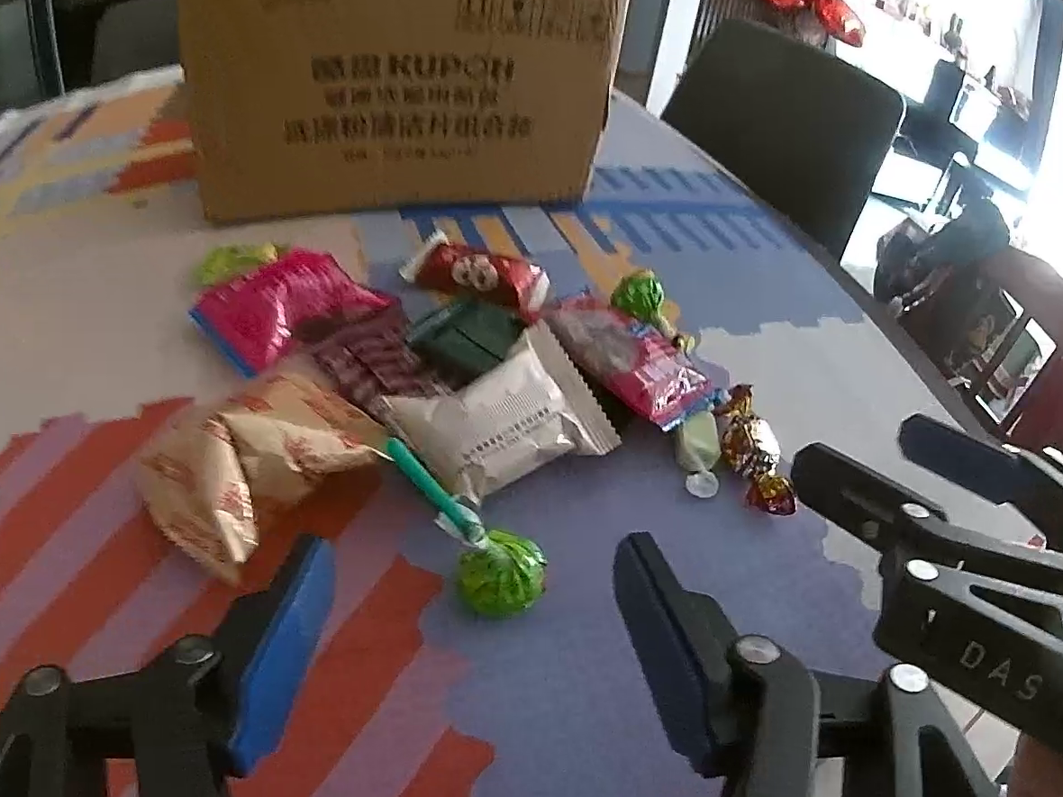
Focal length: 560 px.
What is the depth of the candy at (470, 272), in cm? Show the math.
Actual size ~ 6.3 cm
Edge pixels: (415, 254), (545, 298)
Size in the image = sqrt((545 - 415)**2 + (298 - 254)**2) = 137 px
Depth = focal length * actual size / size in the image = 560 * 6.3 / 137 = 25.8 cm
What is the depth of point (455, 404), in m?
0.163
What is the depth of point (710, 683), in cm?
6.7
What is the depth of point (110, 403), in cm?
19.2
